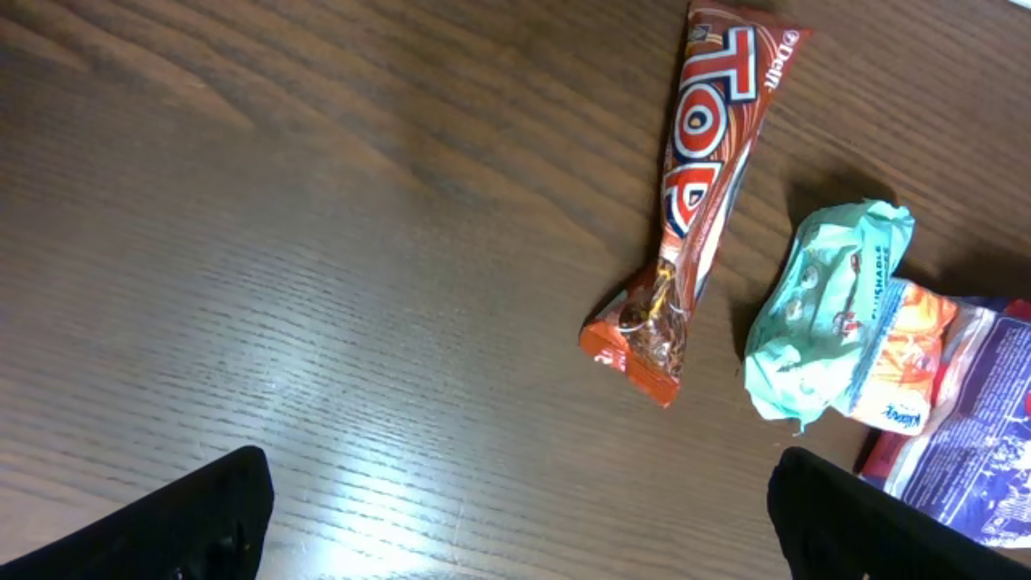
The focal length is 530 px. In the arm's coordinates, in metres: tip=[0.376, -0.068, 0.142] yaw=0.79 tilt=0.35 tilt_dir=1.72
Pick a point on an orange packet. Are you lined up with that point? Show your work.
Orange packet: pixel (743, 47)
Where the gripper would land: (446, 306)
Offset right in the picture ≈ 0.120 m
Offset up in the picture ≈ 0.112 m
Picture right, in the arm's axes = (cos(yaw), sin(yaw)) = (cos(0.79), sin(0.79)) = (0.704, 0.710)
Picture up, in the arm's axes = (-sin(yaw), cos(yaw)) = (-0.710, 0.704)
Move = offset right × picture right + offset up × picture up = 0.120 × (0.704, 0.710) + 0.112 × (-0.710, 0.704) = (0.005, 0.164) m
New position = tip + move = (0.376, -0.068) + (0.005, 0.164) = (0.381, 0.096) m
Distance to move = √(0.005² + 0.164²) = 0.164 m
Lined up (within 0.02 m)? 0.164 ≥ 0.02, so no
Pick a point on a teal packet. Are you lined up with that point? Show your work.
Teal packet: pixel (814, 327)
Where the gripper would land: (446, 306)
Offset right in the picture ≈ 0.167 m
Offset up in the picture ≈ -0.008 m
Picture right, in the arm's axes = (cos(yaw), sin(yaw)) = (cos(0.79), sin(0.79)) = (0.704, 0.710)
Picture up, in the arm's axes = (-sin(yaw), cos(yaw)) = (-0.710, 0.704)
Move = offset right × picture right + offset up × picture up = 0.167 × (0.704, 0.710) + (-0.008) × (-0.710, 0.704) = (0.123, 0.113) m
New position = tip + move = (0.376, -0.068) + (0.123, 0.113) = (0.499, 0.045) m
Distance to move = √(0.123² + 0.113²) = 0.167 m
Lined up (within 0.02 m)? 0.167 ≥ 0.02, so no
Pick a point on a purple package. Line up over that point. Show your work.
Purple package: pixel (954, 469)
Where the gripper would land: (446, 306)
Offset right in the picture ≈ 0.257 m
Offset up in the picture ≈ -0.086 m
Picture right, in the arm's axes = (cos(yaw), sin(yaw)) = (cos(0.79), sin(0.79)) = (0.704, 0.710)
Picture up, in the arm's axes = (-sin(yaw), cos(yaw)) = (-0.710, 0.704)
Move = offset right × picture right + offset up × picture up = 0.257 × (0.704, 0.710) + (-0.086) × (-0.710, 0.704) = (0.242, 0.122) m
New position = tip + move = (0.376, -0.068) + (0.242, 0.122) = (0.618, 0.054) m
Distance to move = √(0.242² + 0.122²) = 0.271 m
Lined up before moving (within 0.02 m)? 0.271 ≥ 0.02, so no
